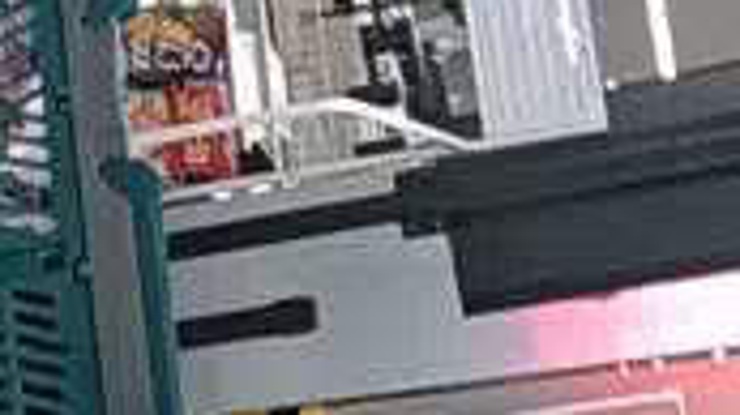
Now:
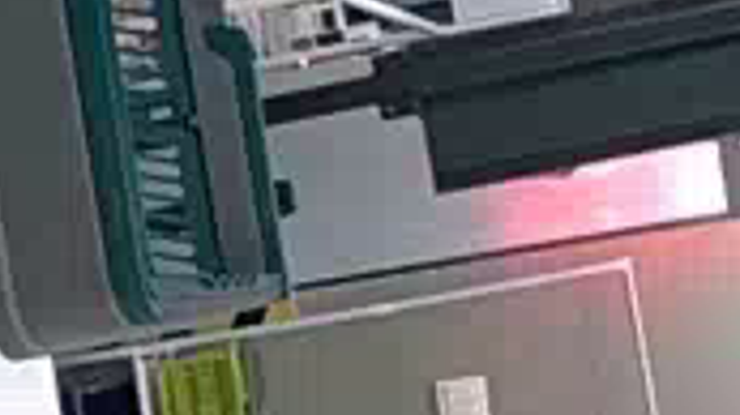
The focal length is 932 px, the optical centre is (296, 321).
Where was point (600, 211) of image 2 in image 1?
[652, 336]
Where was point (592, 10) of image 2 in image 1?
[631, 128]
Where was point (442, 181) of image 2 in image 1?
[471, 303]
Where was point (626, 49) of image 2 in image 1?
[668, 170]
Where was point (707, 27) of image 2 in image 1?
out of view
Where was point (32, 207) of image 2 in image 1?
out of view
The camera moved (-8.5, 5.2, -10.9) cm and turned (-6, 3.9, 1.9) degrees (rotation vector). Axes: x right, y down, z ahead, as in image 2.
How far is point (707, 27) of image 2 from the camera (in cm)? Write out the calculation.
Same point in image 1: out of view, so can't triangulate
Estimated depth ≈ 150.1 cm
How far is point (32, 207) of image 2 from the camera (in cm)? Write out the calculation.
Same point in image 1: out of view, so can't triangulate
Estimated depth ≈ 30.8 cm
